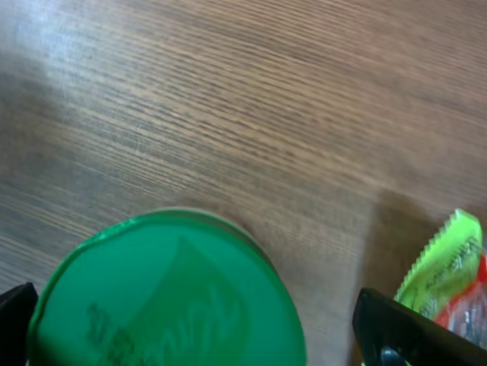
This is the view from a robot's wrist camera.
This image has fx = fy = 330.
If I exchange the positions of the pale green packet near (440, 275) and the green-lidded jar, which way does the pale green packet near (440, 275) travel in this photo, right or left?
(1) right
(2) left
(2) left
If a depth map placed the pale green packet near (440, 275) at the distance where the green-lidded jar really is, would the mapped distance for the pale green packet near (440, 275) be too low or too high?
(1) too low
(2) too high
(1) too low
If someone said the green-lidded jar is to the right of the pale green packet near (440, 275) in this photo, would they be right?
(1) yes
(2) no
(2) no
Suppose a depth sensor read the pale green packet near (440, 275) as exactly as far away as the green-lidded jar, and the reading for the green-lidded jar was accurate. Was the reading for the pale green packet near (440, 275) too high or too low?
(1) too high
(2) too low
(2) too low
